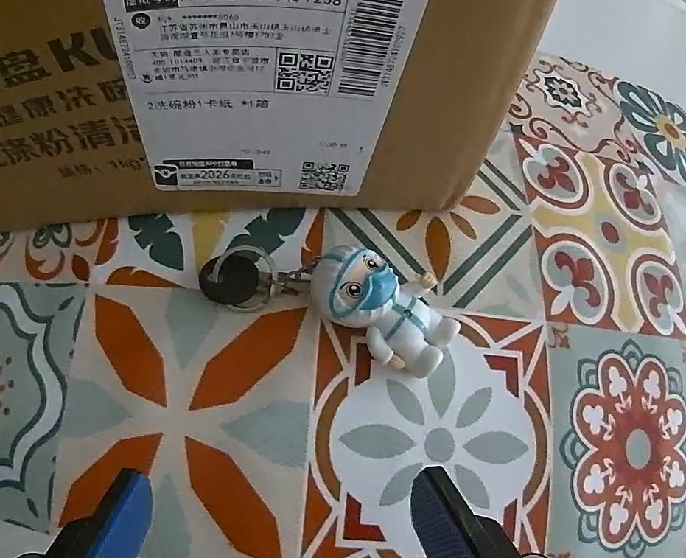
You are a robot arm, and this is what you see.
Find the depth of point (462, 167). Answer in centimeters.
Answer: 15.6 centimeters.
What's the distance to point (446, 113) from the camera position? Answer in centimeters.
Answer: 13.1 centimeters.
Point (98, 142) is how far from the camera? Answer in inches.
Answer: 5.1 inches.
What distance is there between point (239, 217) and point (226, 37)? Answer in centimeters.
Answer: 8.9 centimeters.
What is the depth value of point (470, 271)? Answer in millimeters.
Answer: 177 millimeters.
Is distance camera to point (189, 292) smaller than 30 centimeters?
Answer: Yes.
